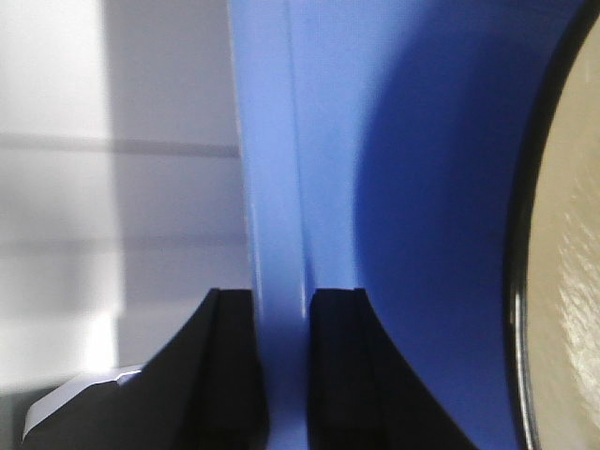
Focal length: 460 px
Input: Find the distance between the surface at (94, 123) and the surface at (107, 408).
Output: 14.4 centimetres
Input: Find the distance between the surface at (345, 314) and the surface at (478, 217).
Output: 10.8 centimetres
Input: Find the distance between the surface at (66, 84) and the surface at (521, 287).
Output: 17.1 centimetres
